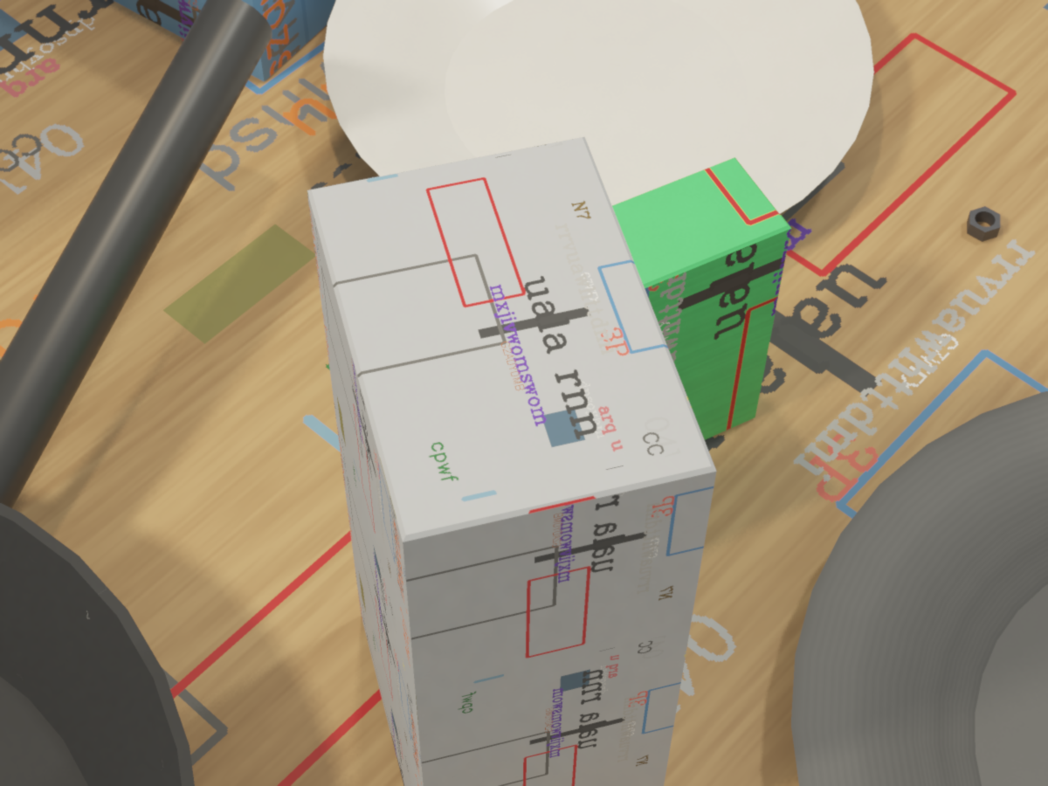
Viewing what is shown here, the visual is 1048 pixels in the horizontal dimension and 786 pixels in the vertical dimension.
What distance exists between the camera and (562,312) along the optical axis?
0.362 m

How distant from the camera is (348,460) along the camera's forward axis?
1.416ft

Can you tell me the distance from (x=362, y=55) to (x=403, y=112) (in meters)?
0.025

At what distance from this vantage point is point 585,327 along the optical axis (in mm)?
360

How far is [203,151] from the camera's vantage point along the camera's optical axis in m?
0.547

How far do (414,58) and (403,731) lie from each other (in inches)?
10.65

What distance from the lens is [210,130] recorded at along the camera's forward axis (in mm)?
548

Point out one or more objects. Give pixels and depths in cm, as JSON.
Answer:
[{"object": "box", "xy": [512, 470], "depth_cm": 34.0}]

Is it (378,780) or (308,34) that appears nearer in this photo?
(378,780)

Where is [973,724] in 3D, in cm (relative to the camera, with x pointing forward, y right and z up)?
(50.1, 11.9, -8.8)

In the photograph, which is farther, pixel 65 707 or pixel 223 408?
pixel 223 408

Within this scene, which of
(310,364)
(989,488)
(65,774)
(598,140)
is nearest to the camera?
(65,774)

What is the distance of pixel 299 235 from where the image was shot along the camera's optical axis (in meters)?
0.603

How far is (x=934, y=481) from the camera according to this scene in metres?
0.534

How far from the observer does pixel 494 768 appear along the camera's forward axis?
0.420 metres

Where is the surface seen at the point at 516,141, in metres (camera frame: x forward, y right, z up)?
(0.622, -0.002, 0.083)

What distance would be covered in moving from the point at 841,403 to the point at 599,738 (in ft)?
0.592

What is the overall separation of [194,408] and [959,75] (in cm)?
28.5
